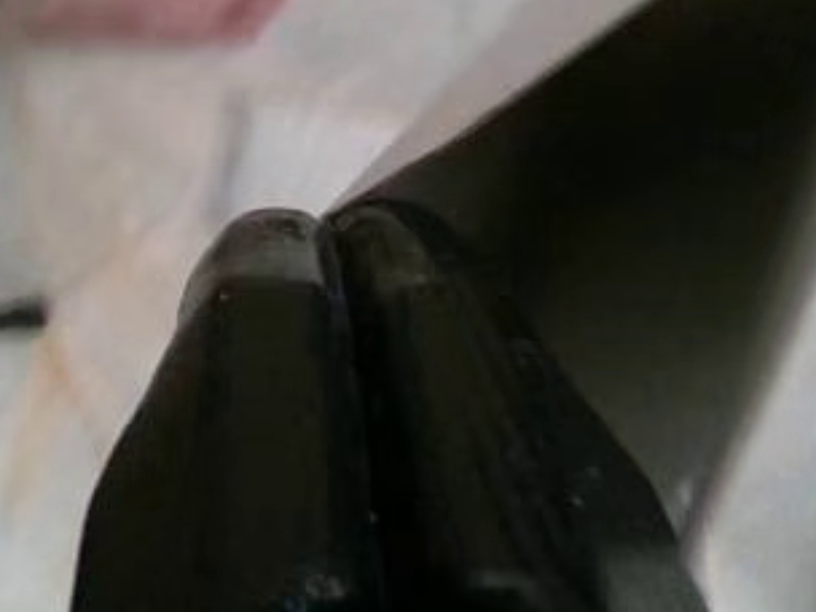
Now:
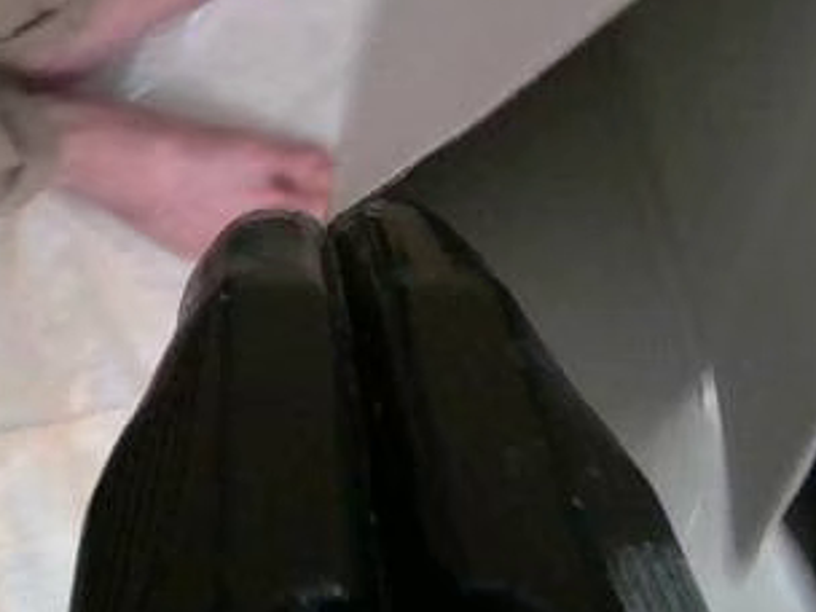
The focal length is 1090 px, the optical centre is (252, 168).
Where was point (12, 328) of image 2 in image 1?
[49, 189]
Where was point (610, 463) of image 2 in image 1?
on the gripper
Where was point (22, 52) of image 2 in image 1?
out of view
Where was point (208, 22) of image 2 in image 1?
out of view
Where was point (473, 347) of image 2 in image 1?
on the gripper
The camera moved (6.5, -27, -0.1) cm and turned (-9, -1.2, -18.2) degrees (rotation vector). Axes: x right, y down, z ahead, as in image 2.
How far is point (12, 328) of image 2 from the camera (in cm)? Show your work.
In image 1: (49, 189)
Lens distortion: small
Corrected for the turn = (49, 189) rotated by (9, 1.2, 18.2) degrees = (100, -42)
Parallax in y = -42 − 328 = -370 px
Pixels from centre = -42 − 168 = -210 px
Depth = (focal length × move down − pixels from centre × move ahead) ÷ parallax = (1090 × (-27) − (-210) × (-0.1)) ÷ (-370) = (-29430 − 21) ÷ (-370) = -29451 ÷ (-370) = 79.6 cm
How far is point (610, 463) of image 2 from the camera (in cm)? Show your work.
In image 1: it moves with the camera, so can't triangulate
Depth ≈ 6.5 cm
